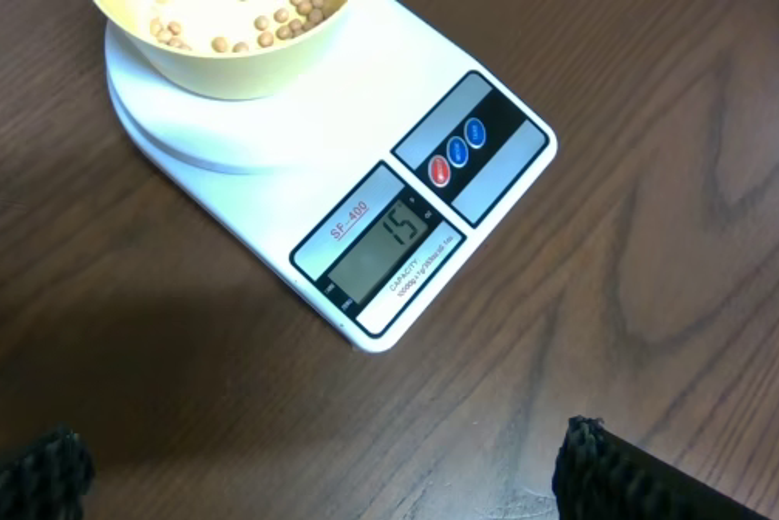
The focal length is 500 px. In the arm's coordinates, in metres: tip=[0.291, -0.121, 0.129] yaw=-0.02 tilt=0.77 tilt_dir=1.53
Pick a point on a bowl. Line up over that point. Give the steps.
Bowl: at (232, 76)
Going straight down, the gripper lands at: (316, 448)
Error right in the image ≈ -0.038 m
Error up in the image ≈ 0.148 m
Image right, in the arm's axes = (cos(yaw), sin(yaw)) = (cos(-0.02), sin(-0.02)) = (1.000, -0.020)
Image up, in the arm's axes = (-sin(yaw), cos(yaw)) = (0.020, 1.000)
Move = error right × image right + error up × image up = -0.038 × (1.000, -0.020) + 0.148 × (0.020, 1.000) = (-0.035, 0.149) m
Target = tip + move = (0.291, -0.121) + (-0.035, 0.149) = (0.256, 0.028) m
Length of the move = √((-0.035)² + 0.149²) = 0.153 m
Already lined up (within 0.02 m)? 0.153 ≥ 0.02, so no
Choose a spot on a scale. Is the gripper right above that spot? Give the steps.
Scale: at (362, 172)
Going straight down, the gripper lands at: (316, 448)
Error right in the image ≈ 0.020 m
Error up in the image ≈ 0.124 m
Image right, in the arm's axes = (cos(yaw), sin(yaw)) = (cos(-0.02), sin(-0.02)) = (1.000, -0.020)
Image up, in the arm's axes = (-sin(yaw), cos(yaw)) = (0.020, 1.000)
Move = error right × image right + error up × image up = 0.020 × (1.000, -0.020) + 0.124 × (0.020, 1.000) = (0.022, 0.124) m
Target = tip + move = (0.291, -0.121) + (0.022, 0.124) = (0.313, 0.003) m
Length of the move = √(0.022² + 0.124²) = 0.126 m
Lined up (within 0.02 m)? 0.126 ≥ 0.02, so no
